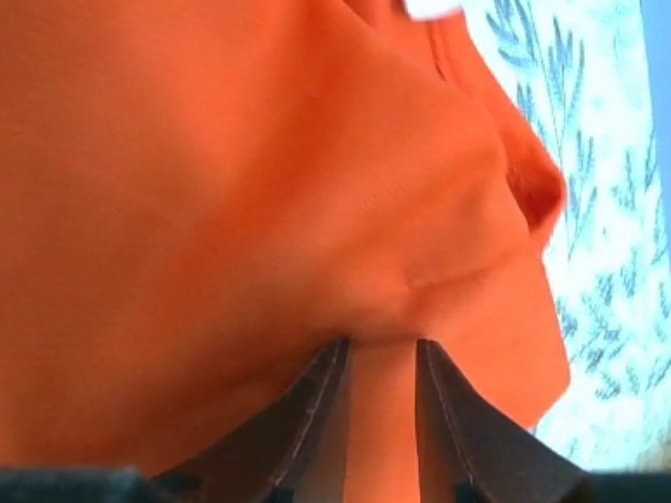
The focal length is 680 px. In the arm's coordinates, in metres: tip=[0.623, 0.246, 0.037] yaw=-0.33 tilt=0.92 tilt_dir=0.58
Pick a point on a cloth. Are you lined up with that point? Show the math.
Cloth: at (158, 149)
Going straight down, the gripper lands at: (368, 350)
Error right in the picture ≈ -0.045 m
Error up in the picture ≈ 0.045 m
Picture right, in the arm's axes = (cos(yaw), sin(yaw)) = (cos(-0.33), sin(-0.33)) = (0.946, -0.324)
Picture up, in the arm's axes = (-sin(yaw), cos(yaw)) = (0.324, 0.946)
Move = error right × picture right + error up × picture up = -0.045 × (0.946, -0.324) + 0.045 × (0.324, 0.946) = (-0.028, 0.057) m
New position = tip + move = (0.623, 0.246) + (-0.028, 0.057) = (0.595, 0.303) m
Distance to move = √((-0.028)² + 0.057²) = 0.064 m
Lined up (within 0.02 m)? 0.064 ≥ 0.02, so no
